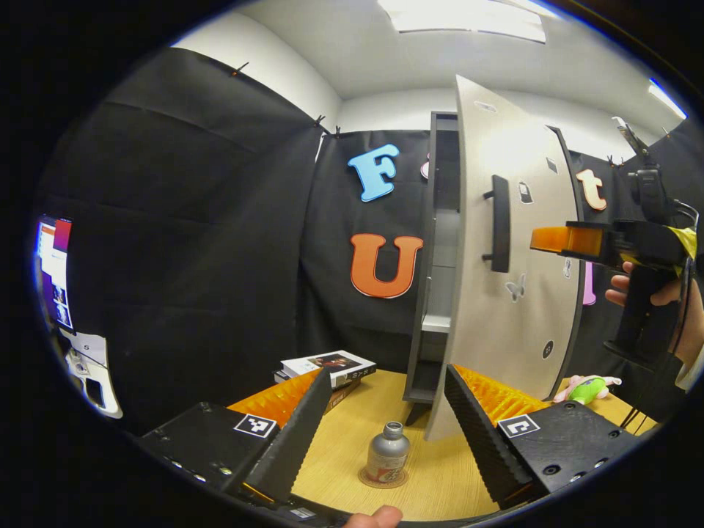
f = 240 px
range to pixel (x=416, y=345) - 0.444m.
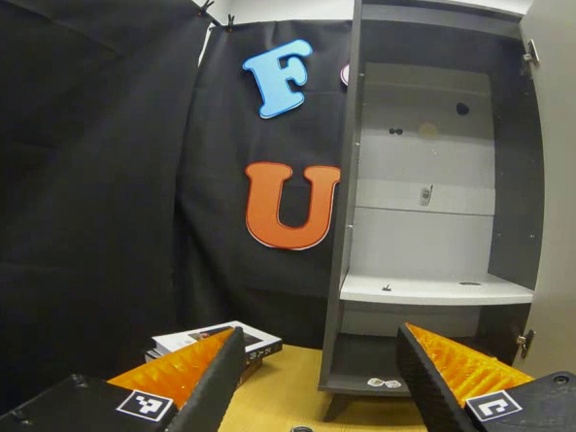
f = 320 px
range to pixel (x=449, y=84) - 0.619m.
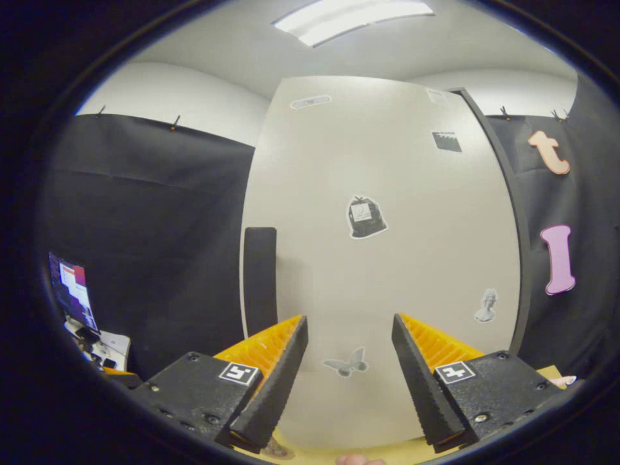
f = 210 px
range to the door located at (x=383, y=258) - 0.199m.
